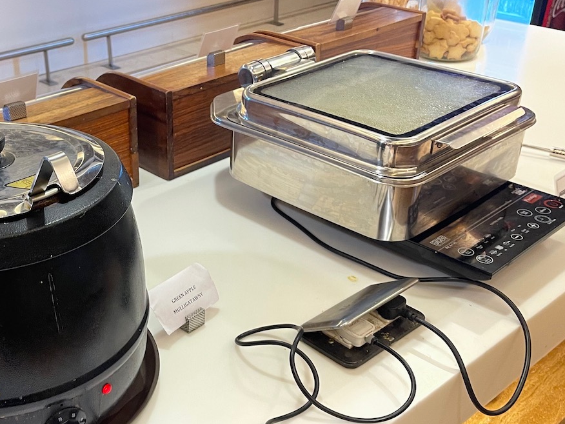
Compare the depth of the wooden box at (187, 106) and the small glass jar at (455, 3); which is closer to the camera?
The wooden box.

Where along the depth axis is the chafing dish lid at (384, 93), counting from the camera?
1.30m.

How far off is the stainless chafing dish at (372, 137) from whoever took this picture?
1.18m.

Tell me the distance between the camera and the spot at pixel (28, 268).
0.89m.

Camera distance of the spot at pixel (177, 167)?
1.55m.

